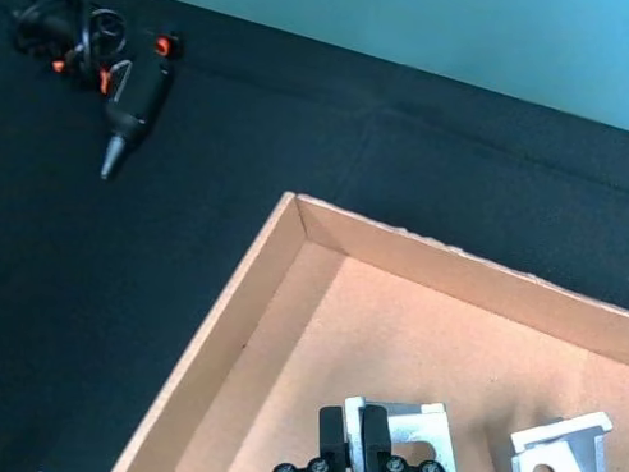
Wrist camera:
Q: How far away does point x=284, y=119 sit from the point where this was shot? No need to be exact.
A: About 316 millimeters.
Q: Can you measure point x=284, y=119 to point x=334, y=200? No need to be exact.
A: About 69 millimeters.
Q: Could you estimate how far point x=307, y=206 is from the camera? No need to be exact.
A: About 240 millimeters.
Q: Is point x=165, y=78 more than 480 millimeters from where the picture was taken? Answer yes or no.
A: No.
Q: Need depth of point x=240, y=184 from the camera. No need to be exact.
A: About 295 millimeters.
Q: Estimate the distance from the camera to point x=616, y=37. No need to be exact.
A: About 275 millimeters.
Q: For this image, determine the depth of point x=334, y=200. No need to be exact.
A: About 283 millimeters.
